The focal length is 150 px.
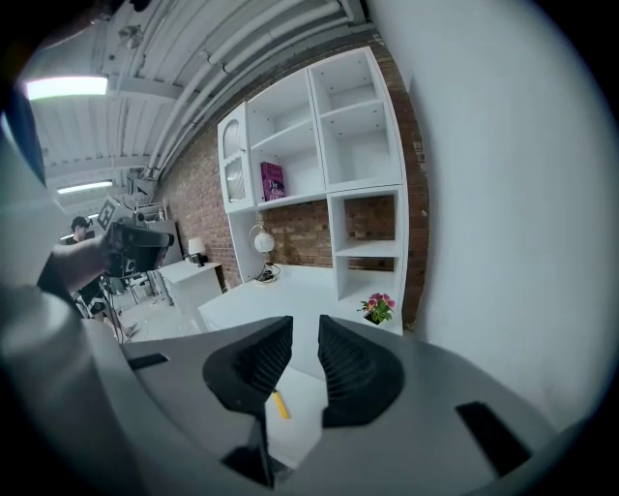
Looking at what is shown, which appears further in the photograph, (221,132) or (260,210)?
(260,210)

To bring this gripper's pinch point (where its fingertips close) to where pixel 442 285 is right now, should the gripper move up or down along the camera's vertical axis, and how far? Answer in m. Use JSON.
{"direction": "down", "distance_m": 0.102}

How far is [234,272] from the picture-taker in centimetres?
161.8

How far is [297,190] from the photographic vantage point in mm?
897

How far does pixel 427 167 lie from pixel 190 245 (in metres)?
2.386

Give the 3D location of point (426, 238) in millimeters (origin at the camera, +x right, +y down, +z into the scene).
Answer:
(669, -56, 703)

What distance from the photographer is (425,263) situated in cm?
73.6

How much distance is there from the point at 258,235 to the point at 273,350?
940 millimetres

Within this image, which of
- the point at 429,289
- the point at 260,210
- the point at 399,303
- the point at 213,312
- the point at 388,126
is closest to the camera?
the point at 388,126

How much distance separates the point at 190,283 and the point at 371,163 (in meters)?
2.037

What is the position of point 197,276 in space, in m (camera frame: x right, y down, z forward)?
(-1.330, 0.334, 1.474)

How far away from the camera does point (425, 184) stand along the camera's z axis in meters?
0.629

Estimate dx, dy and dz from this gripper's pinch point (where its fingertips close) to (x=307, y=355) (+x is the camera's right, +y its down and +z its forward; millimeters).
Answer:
(-1, 314, 330)

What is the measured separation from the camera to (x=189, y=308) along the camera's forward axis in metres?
1.380

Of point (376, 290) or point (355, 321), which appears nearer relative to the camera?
point (355, 321)

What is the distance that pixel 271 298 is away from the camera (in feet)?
2.670

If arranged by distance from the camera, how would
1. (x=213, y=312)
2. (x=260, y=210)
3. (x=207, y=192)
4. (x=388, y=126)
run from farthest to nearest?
(x=207, y=192) > (x=260, y=210) > (x=213, y=312) > (x=388, y=126)

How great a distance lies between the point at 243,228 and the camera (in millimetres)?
1023

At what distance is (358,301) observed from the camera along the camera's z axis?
671 millimetres

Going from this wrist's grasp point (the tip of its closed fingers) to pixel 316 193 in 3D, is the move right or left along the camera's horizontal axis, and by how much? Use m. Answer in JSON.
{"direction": "right", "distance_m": 0.039}

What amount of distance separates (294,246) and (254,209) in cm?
40.2

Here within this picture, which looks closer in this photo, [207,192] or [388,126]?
[388,126]

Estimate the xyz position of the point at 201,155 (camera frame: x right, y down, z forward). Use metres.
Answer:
(-1.350, -1.168, 1.393)

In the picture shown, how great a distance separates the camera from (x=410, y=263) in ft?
2.559

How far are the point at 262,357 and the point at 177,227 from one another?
3.358m

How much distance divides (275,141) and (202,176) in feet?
4.746

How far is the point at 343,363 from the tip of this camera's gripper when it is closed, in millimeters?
46
